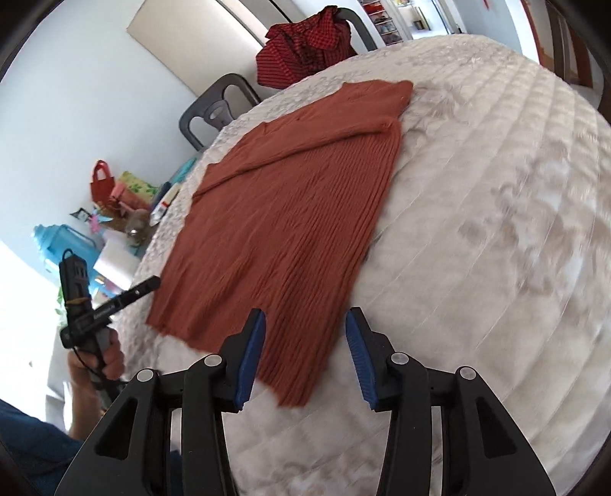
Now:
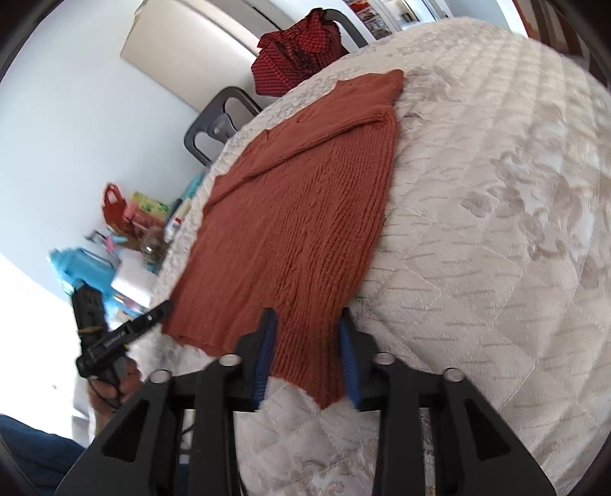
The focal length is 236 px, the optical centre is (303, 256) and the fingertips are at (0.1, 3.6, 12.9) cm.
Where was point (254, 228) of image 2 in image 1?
[243, 224]
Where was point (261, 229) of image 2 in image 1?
[249, 227]
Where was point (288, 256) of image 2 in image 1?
[272, 259]
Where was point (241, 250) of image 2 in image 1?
[228, 245]
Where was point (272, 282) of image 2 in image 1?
[253, 283]
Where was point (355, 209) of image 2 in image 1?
[347, 220]
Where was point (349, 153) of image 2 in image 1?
[348, 161]
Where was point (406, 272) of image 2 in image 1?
[397, 291]
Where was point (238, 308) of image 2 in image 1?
[219, 305]
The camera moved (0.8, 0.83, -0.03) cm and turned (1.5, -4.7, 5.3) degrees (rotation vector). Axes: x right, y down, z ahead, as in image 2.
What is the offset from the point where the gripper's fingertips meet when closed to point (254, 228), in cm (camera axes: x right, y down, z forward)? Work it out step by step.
Same point in image 1: (243, 224)
Lens distortion: small
Without the rotation = (243, 224) rotated by (-1.5, 4.7, -5.3) degrees = (261, 235)
Disparity in x = 261 - 254 = 7 px, too small to triangulate
Depth ≈ 22.8 cm
Right of the camera ≈ -4.9 cm
Down from the camera ≈ -2.8 cm
From the fingertips = (right, down, depth) - fingertips = (-4.9, -2.8, 22.8) - (0.1, 3.6, 12.9) = (-5.0, -6.4, 9.9) cm
Is that point where the fingertips would close? no
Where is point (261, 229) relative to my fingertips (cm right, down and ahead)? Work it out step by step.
Same point in image 1: (249, 227)
Lens distortion: small
Without the rotation = (249, 227) rotated by (-1.5, 4.7, -5.3) degrees = (267, 238)
Disparity in y = 238 - 229 = 9 px, too small to triangulate
Depth ≈ 21.7 cm
Right of the camera = (x - centre x) * depth / focal length = (261 - 303) * 21.7 / 236 = -3.9 cm
Down from the camera = (y - centre y) * depth / focal length = (229 - 256) * 21.7 / 236 = -2.5 cm
From the fingertips = (right, down, depth) - fingertips = (-3.9, -2.5, 21.7) - (0.1, 3.6, 12.9) = (-4.0, -6.1, 8.8) cm
Is that point where the fingertips would close? no
